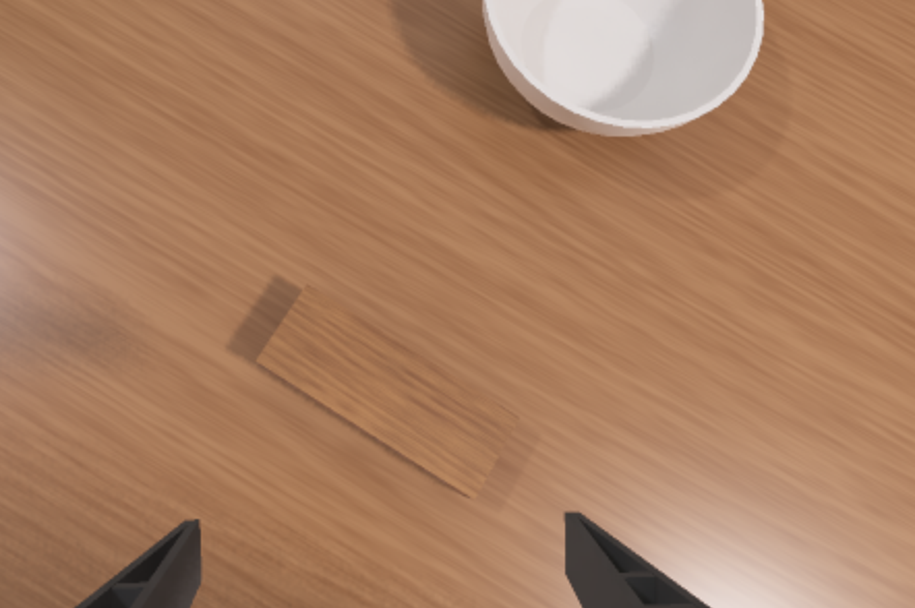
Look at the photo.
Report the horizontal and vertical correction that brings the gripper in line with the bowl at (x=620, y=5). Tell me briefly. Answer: Shift it 11.7 cm right and 17.0 cm up.
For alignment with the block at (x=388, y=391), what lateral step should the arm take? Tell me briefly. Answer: Maybe 0.3 cm right.
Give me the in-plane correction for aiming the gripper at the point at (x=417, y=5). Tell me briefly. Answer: I'd say 1.8 cm right and 16.8 cm up.
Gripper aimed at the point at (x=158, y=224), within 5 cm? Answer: No
